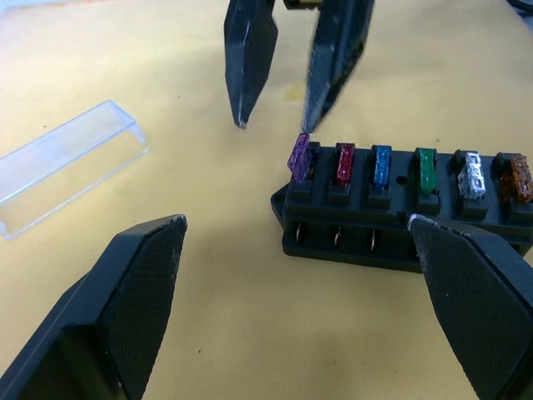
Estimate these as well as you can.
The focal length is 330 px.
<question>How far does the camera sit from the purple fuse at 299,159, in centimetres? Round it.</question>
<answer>14</answer>
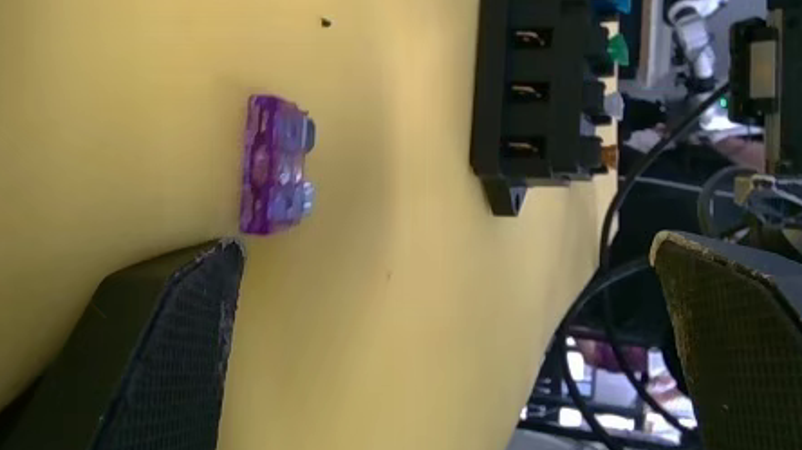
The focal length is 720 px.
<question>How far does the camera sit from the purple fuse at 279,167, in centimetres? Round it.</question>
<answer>10</answer>
